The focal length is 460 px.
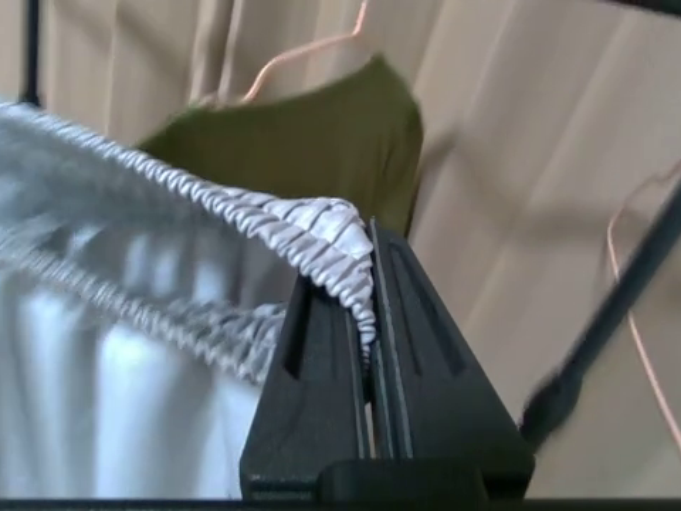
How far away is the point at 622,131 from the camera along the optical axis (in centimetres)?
47.6

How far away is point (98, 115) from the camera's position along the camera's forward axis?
0.720m

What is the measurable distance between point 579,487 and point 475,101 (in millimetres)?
567

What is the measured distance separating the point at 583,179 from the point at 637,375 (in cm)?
26.2

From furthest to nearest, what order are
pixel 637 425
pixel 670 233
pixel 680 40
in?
1. pixel 637 425
2. pixel 680 40
3. pixel 670 233

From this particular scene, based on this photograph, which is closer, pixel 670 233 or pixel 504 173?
pixel 670 233

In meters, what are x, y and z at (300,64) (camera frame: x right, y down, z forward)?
(-0.050, -0.236, 0.568)

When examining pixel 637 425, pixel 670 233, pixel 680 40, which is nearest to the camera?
pixel 670 233

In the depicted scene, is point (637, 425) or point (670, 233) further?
point (637, 425)

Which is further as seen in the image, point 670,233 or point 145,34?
point 145,34

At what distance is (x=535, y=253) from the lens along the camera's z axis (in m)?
0.556

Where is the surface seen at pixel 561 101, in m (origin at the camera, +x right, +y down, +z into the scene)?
(0.230, -0.161, 0.486)

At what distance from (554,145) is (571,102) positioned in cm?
4.5

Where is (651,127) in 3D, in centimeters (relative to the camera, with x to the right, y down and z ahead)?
(31.0, -12.8, 46.6)

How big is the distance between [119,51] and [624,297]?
0.685 metres

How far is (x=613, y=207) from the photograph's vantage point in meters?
0.507

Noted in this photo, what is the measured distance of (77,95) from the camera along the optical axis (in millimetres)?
716

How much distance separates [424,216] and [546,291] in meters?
0.173

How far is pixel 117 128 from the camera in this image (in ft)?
2.342

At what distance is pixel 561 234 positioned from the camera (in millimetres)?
536

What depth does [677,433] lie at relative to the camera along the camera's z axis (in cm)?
58.5

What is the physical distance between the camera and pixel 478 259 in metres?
0.583

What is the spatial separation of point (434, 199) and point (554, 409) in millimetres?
288
